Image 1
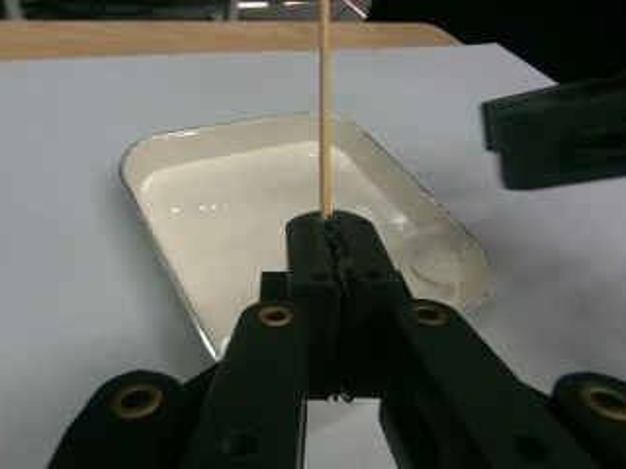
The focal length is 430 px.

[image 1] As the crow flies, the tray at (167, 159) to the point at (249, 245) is 67 mm.
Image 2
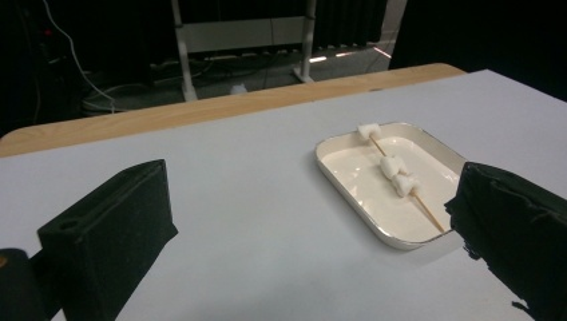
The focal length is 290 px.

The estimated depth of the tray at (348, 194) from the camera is 265 mm.
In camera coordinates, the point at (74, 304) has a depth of 58 mm.
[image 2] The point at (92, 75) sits 1524 mm from the camera.
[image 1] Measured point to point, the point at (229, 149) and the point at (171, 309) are 107 mm apart.
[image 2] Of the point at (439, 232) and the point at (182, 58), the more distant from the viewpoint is the point at (182, 58).
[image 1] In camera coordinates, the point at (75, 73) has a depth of 262 mm.
